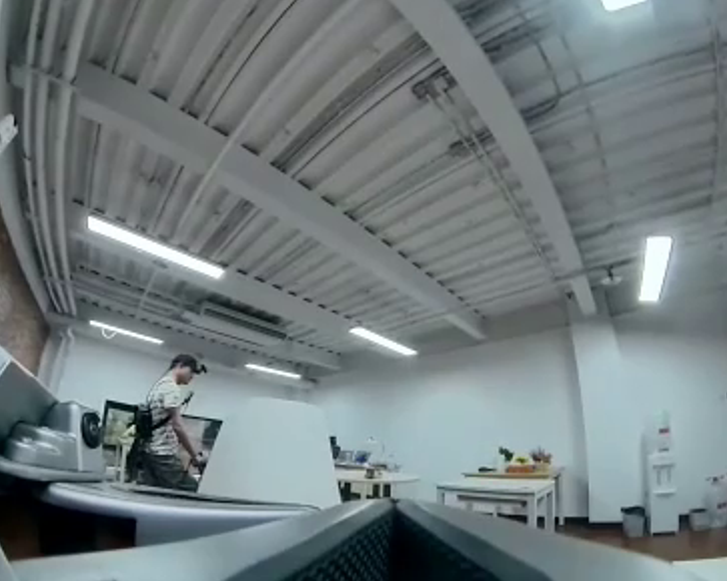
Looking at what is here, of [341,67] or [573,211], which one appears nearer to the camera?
[341,67]

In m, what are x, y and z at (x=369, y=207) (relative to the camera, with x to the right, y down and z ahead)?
(0.045, -0.696, 2.534)

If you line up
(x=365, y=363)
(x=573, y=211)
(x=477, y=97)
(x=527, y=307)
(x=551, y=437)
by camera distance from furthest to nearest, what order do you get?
1. (x=365, y=363)
2. (x=527, y=307)
3. (x=551, y=437)
4. (x=573, y=211)
5. (x=477, y=97)

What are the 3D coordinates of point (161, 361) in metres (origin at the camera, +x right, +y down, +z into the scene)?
(-3.438, 1.087, 4.575)

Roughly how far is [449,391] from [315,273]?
250.5 centimetres

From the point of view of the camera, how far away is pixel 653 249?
164.2cm

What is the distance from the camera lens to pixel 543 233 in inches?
99.35

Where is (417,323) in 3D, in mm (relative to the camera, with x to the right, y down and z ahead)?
(767, 463, 4229)

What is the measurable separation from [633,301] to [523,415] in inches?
76.97

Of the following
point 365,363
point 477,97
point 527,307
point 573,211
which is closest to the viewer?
point 477,97

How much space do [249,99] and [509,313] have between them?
3823 millimetres

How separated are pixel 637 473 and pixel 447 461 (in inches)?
94.46

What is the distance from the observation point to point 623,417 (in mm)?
2340

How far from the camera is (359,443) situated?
4738mm

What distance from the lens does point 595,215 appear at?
2.21 metres

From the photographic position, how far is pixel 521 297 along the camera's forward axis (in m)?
3.57

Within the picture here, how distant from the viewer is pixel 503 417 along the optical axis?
3402 millimetres

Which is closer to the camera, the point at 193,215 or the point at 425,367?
the point at 193,215

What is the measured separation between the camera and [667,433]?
1.86 meters

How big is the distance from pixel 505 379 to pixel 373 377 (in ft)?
7.60

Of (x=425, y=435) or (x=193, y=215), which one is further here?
(x=425, y=435)

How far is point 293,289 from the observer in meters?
3.84

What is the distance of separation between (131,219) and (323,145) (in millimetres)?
2135
